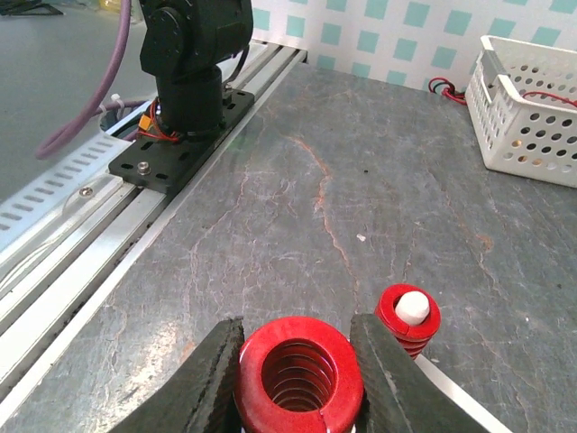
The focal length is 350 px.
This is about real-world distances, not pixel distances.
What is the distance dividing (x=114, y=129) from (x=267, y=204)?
0.203 metres

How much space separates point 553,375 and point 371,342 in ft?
0.739

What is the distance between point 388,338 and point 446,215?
0.278 meters

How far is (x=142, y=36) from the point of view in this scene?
0.562 metres

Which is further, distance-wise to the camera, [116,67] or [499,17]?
[499,17]

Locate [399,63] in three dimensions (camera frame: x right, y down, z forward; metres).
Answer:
(0.181, -0.239, 0.551)

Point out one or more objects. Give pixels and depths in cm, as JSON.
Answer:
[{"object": "grey mat", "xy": [297, 180], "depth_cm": 33.6}, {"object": "large spring", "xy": [299, 374], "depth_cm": 9.4}, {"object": "white perforated basket", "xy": [532, 108], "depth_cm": 32.3}, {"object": "smaller red spring", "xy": [407, 333], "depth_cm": 16.2}]

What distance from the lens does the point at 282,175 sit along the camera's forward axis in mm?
340

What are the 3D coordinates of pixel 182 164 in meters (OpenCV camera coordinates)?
(-0.095, -0.046, 0.322)

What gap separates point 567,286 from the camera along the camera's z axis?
10.80 inches

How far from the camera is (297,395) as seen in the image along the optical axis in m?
0.100

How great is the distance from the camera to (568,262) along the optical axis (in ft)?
0.959

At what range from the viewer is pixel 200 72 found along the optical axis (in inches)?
12.46

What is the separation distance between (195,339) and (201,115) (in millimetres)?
211

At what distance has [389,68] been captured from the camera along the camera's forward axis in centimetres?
56.0

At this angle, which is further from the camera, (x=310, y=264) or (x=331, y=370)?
(x=310, y=264)

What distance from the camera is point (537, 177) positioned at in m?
0.369

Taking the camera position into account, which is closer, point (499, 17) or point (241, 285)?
point (241, 285)
